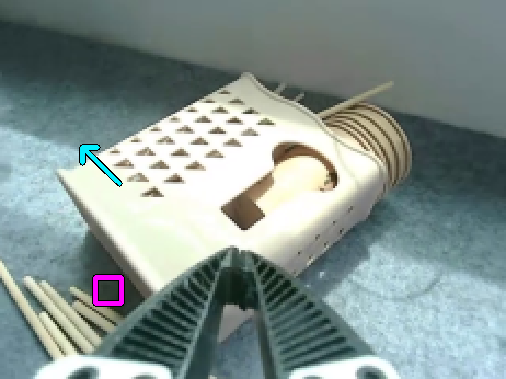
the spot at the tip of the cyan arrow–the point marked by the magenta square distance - 15 centimeters
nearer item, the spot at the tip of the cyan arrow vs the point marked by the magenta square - the point marked by the magenta square
